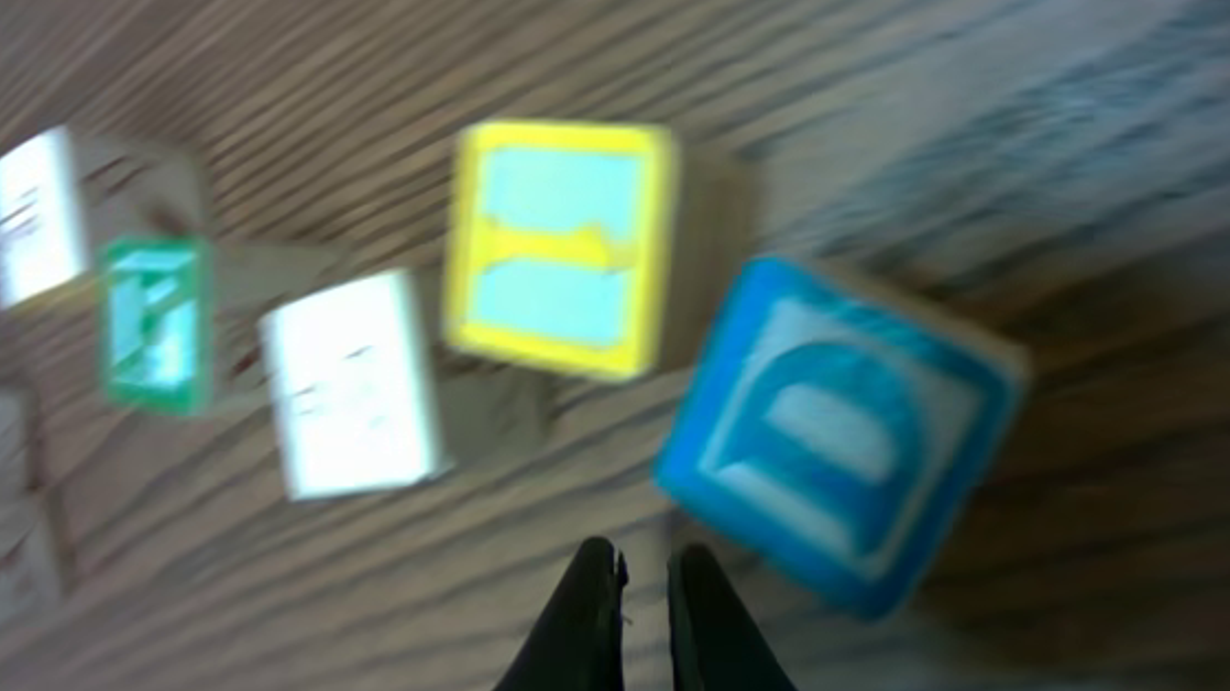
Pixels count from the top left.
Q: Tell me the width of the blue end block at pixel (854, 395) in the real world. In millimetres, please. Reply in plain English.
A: The physical width of the blue end block at pixel (854, 395) comes out to 30 mm.
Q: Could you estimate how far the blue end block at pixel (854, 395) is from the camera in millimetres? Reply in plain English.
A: From the lens, the blue end block at pixel (854, 395) is about 73 mm away.
